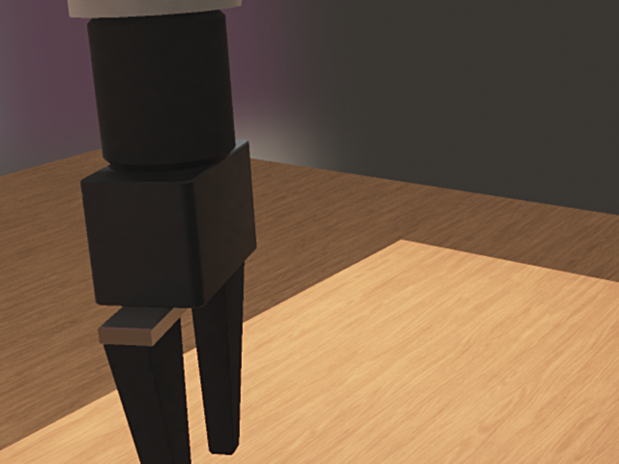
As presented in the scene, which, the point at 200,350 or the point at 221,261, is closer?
the point at 221,261

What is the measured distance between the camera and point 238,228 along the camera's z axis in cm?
34.1

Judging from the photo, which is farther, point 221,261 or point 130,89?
point 221,261

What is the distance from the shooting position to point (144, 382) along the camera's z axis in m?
0.30

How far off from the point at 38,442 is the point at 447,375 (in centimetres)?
49.2

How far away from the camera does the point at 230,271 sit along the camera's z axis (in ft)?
1.09

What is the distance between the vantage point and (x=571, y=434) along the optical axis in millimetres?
1040

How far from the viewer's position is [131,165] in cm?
30.9

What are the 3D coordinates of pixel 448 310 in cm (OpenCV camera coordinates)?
(20.0, 11.3, 137.2)

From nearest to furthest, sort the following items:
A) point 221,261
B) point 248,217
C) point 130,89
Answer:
point 130,89, point 221,261, point 248,217

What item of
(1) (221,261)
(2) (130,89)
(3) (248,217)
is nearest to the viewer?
(2) (130,89)

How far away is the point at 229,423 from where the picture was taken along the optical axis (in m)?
0.38

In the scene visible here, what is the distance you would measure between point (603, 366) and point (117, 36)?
1014 millimetres

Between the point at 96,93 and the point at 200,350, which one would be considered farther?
the point at 200,350

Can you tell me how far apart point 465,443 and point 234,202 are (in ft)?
2.50

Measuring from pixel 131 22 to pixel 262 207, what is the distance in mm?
4602

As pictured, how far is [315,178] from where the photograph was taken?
538.4 cm

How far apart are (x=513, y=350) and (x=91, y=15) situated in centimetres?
102.9

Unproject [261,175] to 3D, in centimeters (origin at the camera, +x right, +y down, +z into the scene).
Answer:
(-27.6, -32.6, 549.1)

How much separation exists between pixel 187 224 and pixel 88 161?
584.1cm

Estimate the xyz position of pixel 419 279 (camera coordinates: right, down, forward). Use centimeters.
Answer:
(17.2, 7.5, 149.0)

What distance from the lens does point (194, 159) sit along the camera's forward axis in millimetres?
308

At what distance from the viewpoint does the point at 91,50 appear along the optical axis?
1.013 ft
